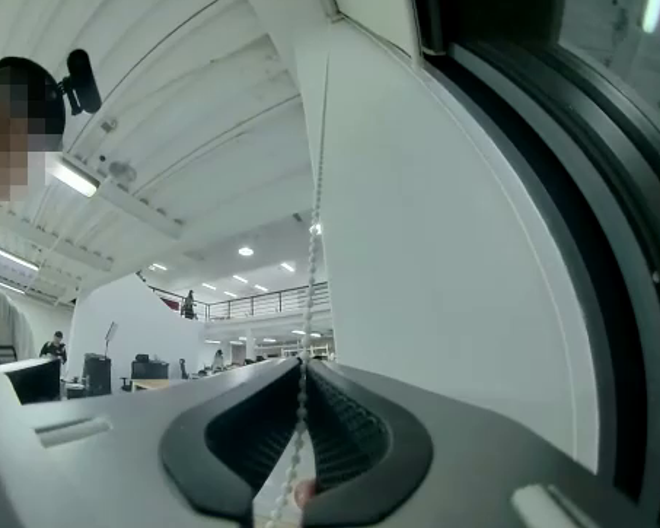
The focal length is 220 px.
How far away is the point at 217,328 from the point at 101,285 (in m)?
2.632

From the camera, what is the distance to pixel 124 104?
0.825 m

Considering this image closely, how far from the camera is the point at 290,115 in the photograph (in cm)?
124.9

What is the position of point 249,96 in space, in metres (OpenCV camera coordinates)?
(-0.463, -1.010, 1.071)

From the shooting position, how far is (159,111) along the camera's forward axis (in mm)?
969

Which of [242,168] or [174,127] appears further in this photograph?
[242,168]

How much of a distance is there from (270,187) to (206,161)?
586mm

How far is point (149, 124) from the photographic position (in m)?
1.022

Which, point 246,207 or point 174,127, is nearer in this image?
point 174,127

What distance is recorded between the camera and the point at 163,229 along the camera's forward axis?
1.874m

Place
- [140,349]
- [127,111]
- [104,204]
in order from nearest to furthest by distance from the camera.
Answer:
[127,111] < [104,204] < [140,349]

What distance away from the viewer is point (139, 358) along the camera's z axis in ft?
11.143

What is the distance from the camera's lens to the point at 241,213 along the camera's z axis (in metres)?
1.864

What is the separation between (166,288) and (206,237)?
3378 millimetres

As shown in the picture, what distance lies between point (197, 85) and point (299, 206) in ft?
3.692

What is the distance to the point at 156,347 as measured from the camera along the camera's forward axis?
3796 mm

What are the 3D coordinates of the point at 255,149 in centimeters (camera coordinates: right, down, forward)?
(-53.5, -84.6, 144.2)

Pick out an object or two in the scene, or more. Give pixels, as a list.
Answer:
- beads (302, 423)
